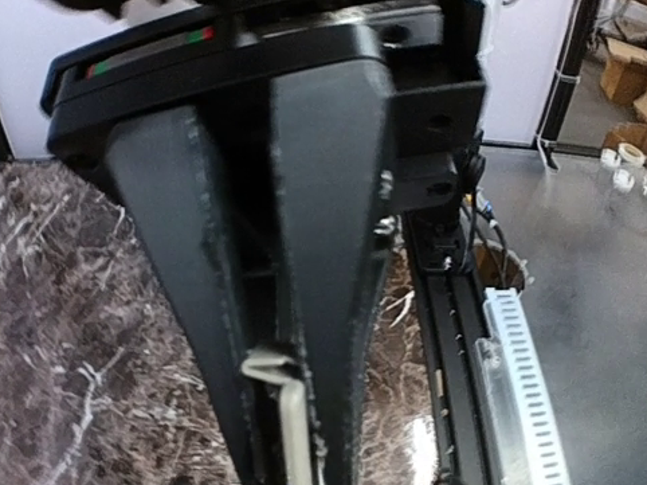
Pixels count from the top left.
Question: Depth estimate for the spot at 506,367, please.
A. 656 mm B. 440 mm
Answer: B.

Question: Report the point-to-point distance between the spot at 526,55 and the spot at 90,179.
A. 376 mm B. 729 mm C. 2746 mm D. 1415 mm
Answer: B.

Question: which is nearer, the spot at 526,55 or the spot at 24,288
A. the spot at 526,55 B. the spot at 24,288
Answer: B.

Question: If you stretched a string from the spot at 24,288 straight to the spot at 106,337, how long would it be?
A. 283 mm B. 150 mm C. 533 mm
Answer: B.

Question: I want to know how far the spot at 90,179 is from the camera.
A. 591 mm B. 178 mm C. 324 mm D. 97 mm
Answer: D.

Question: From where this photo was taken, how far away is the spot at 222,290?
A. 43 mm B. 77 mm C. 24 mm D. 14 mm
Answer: B.

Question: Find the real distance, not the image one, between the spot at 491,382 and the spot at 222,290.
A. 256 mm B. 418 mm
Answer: B.

